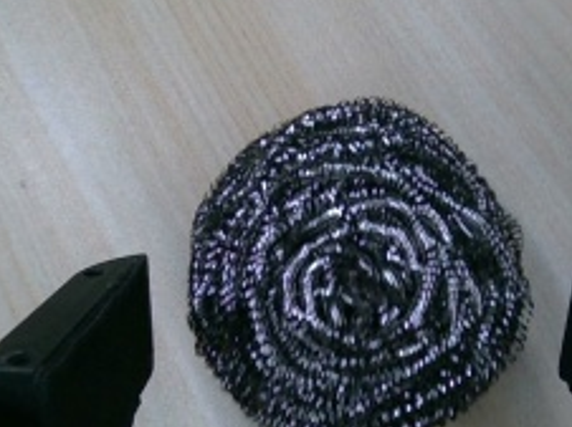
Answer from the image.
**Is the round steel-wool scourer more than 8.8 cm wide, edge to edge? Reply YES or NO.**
NO

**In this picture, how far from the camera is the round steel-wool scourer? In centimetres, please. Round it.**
Close to 8 cm.

